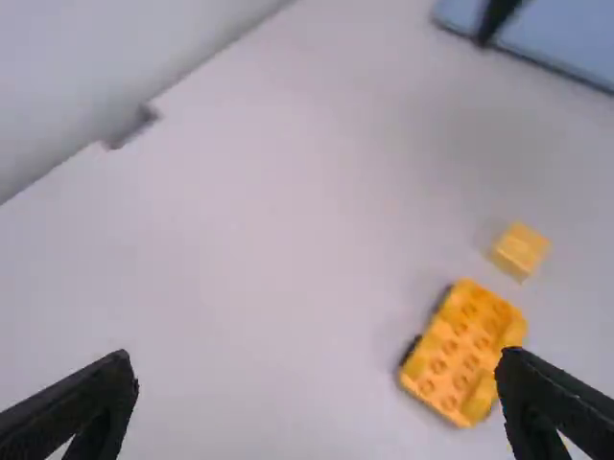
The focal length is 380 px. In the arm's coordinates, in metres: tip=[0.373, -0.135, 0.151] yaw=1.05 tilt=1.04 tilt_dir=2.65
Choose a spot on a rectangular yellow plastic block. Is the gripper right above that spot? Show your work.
Rectangular yellow plastic block: pixel (448, 371)
Spot straight below the gripper: (330, 436)
Gap right in the image: about 0.079 m
Gap up in the image: about 0.036 m
Image right, in the arm's axes = (cos(yaw), sin(yaw)) = (cos(1.05), sin(1.05)) = (0.498, 0.867)
Image up, in the arm's axes = (-sin(yaw), cos(yaw)) = (-0.867, 0.498)
Move = gap right * image right + gap up * image up = 0.079 * (0.498, 0.867) + 0.036 * (-0.867, 0.498) = (0.008, 0.086) m
Goal = tip + move = (0.373, -0.135) + (0.008, 0.086) = (0.381, -0.049) m
Distance to move = sqrt(0.008^2 + 0.086^2) = 0.086 m
Lined up (within 0.02 m)? 0.086 >= 0.02, so no
